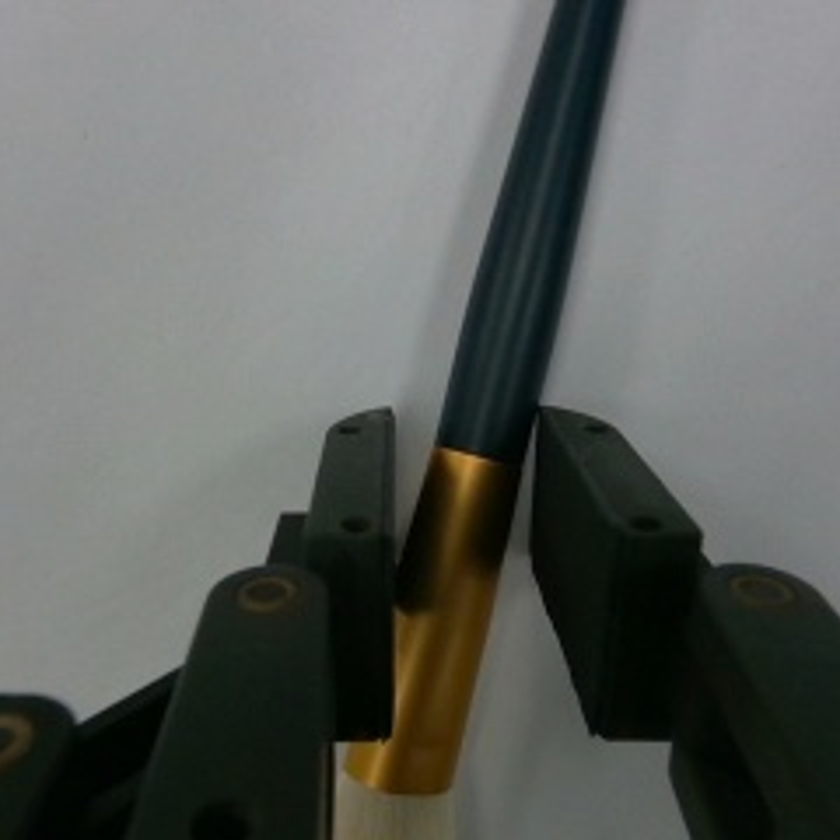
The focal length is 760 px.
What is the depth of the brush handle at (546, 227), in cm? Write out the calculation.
Physical span ≈ 1.2 cm
Opposite edges: (493, 214), (575, 235)
Span in pixels = √((575 - 493)² + (235 - 214)²) = 85 px
Depth = focal length × physical span / span in pixels = 760 × 1.2 / 85 = 10.7 cm
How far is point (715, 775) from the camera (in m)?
0.063
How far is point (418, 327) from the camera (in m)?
0.113
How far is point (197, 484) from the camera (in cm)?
11.5
